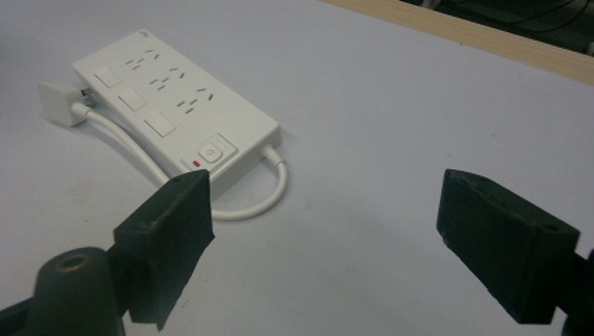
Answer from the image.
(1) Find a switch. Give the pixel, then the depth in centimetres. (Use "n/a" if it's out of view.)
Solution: (212, 151), 23.6 cm
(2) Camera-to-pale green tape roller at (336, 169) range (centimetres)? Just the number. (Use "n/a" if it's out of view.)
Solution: n/a
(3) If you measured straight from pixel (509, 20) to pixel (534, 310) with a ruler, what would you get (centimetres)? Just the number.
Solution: 176.0
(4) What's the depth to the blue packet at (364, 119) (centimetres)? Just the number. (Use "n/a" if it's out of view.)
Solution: n/a
